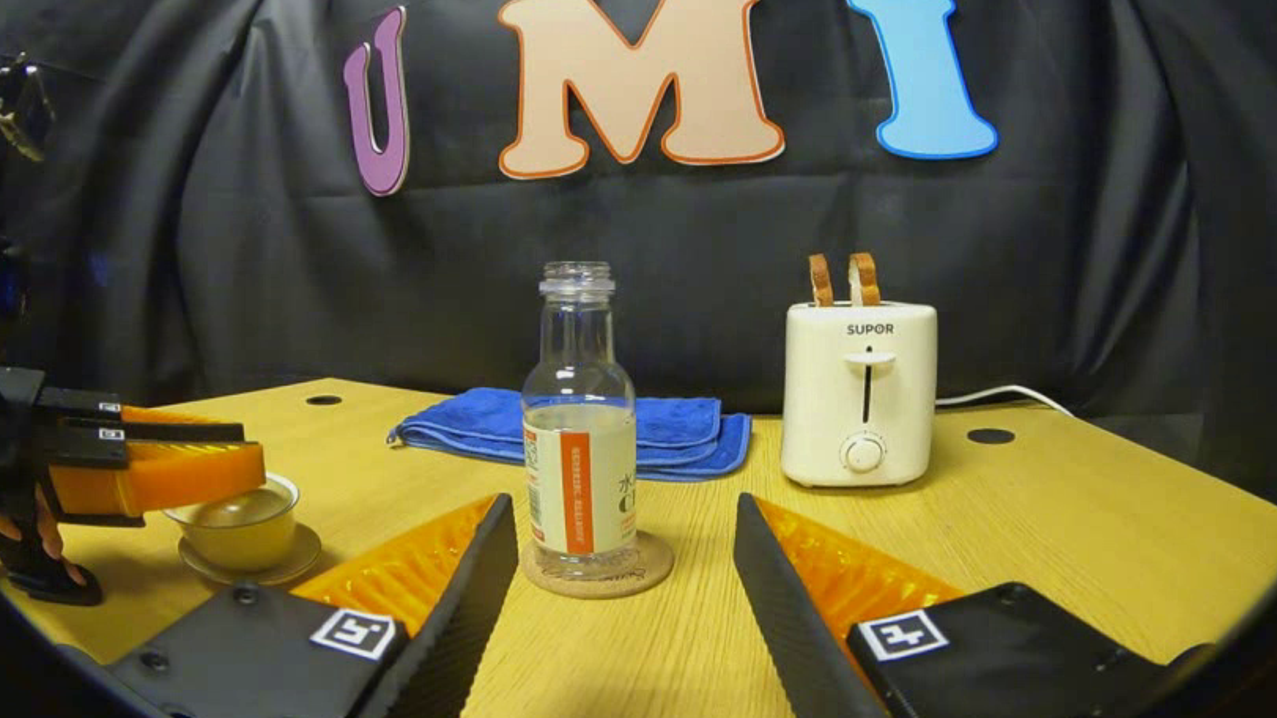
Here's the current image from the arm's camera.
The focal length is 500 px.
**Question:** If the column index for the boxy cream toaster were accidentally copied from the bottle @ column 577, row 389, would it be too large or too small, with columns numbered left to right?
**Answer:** too small

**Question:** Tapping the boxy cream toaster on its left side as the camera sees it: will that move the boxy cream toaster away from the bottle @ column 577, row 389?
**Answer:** yes

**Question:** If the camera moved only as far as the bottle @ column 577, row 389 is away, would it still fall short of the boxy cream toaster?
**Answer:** yes

